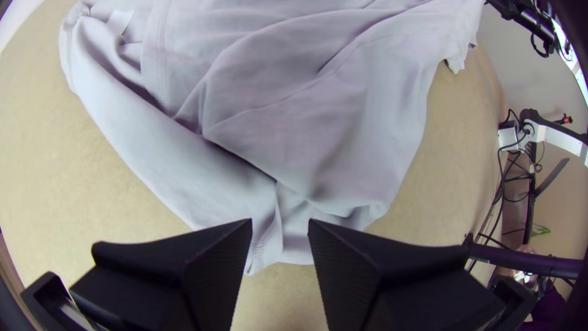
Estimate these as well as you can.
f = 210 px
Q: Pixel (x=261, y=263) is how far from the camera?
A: 0.142 meters
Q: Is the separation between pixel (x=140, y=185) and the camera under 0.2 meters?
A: yes
